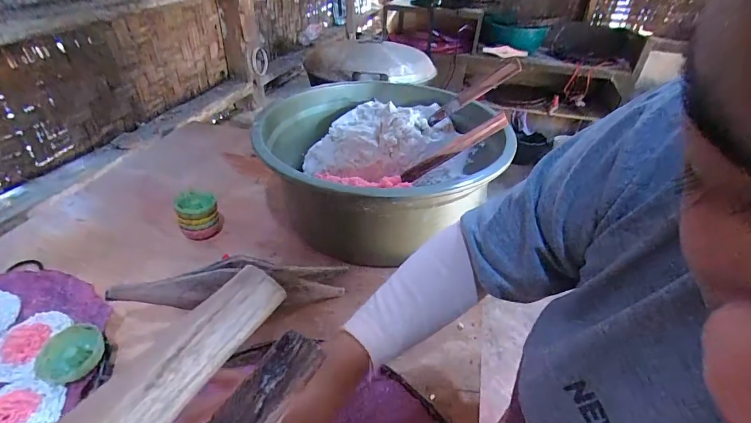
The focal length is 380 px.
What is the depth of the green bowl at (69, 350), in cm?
39.9
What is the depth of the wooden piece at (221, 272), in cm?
48.8
